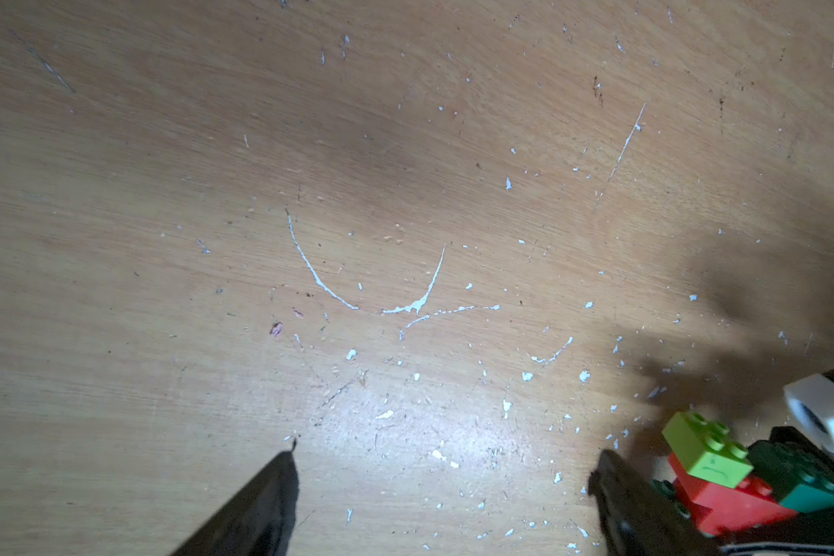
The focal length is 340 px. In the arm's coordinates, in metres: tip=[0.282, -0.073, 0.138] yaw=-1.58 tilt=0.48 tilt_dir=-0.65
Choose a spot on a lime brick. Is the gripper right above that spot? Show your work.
Lime brick: pixel (712, 457)
Where the gripper would land: (375, 338)
Gap right in the image ≈ 0.201 m
Gap up in the image ≈ -0.068 m
Image right, in the arm's axes = (cos(yaw), sin(yaw)) = (cos(-1.58), sin(-1.58)) = (-0.009, -1.000)
Image up, in the arm's axes = (-sin(yaw), cos(yaw)) = (1.000, -0.009)
Move = gap right · image right + gap up · image up = 0.201 · (-0.009, -1.000) + (-0.068) · (1.000, -0.009) = (-0.070, -0.200) m
Goal = tip + move = (0.282, -0.073) + (-0.070, -0.200) = (0.212, -0.273) m
Length of the move = √((-0.070)² + (-0.200)²) = 0.212 m
Lined up (within 0.02 m)? 0.212 ≥ 0.02, so no
